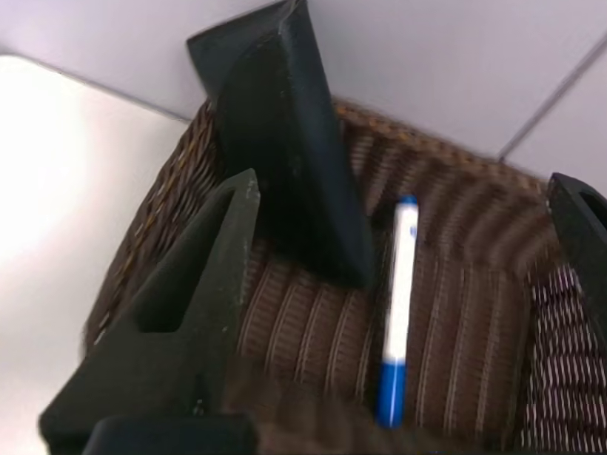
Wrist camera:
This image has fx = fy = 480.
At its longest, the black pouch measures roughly 6.3 in.
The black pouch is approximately 2.9 in in width.
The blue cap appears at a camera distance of 12.4 in.
